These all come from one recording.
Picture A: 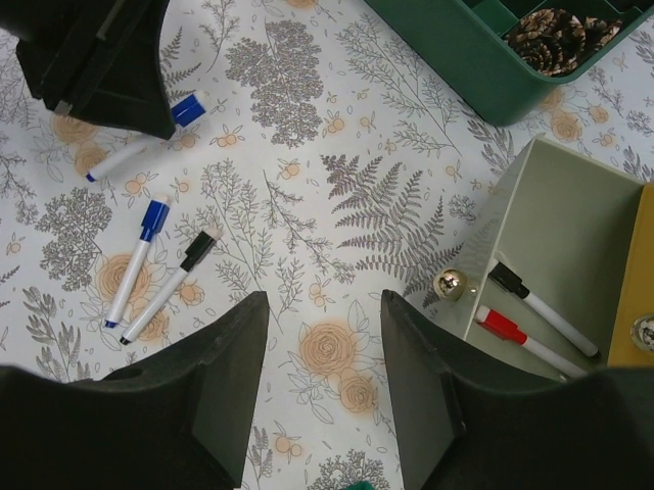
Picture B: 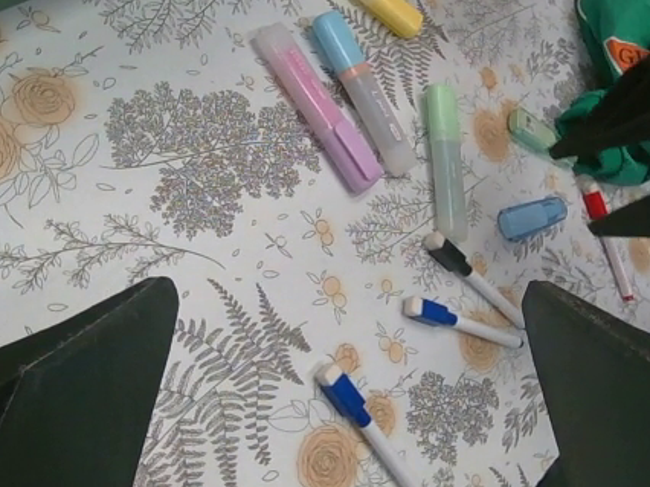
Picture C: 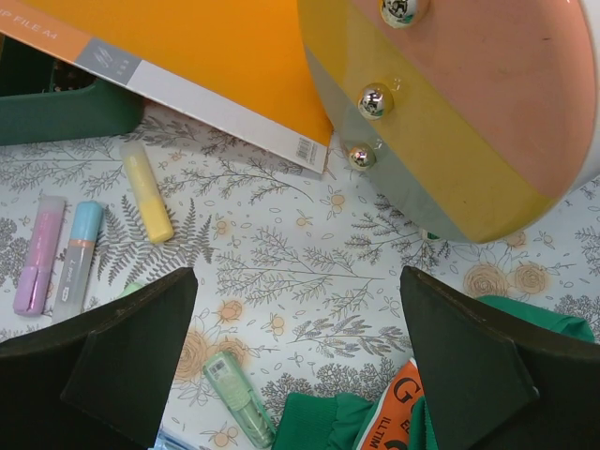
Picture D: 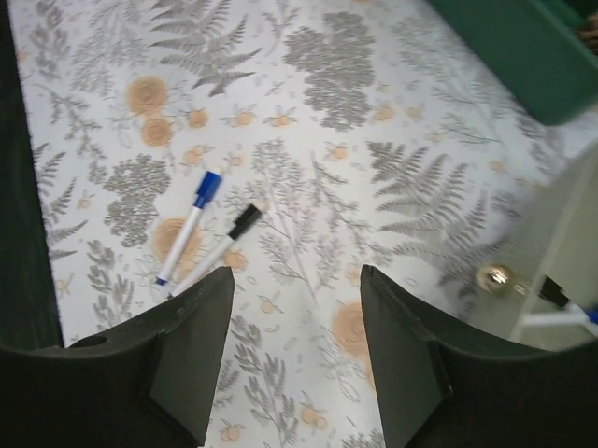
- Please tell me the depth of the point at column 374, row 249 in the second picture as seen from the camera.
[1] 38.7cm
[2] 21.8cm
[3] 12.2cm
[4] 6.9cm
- [1]
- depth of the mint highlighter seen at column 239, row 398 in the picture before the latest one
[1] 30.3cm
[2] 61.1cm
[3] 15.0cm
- [1]
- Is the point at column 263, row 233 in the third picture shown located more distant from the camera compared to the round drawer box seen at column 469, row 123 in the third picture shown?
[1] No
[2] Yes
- [2]
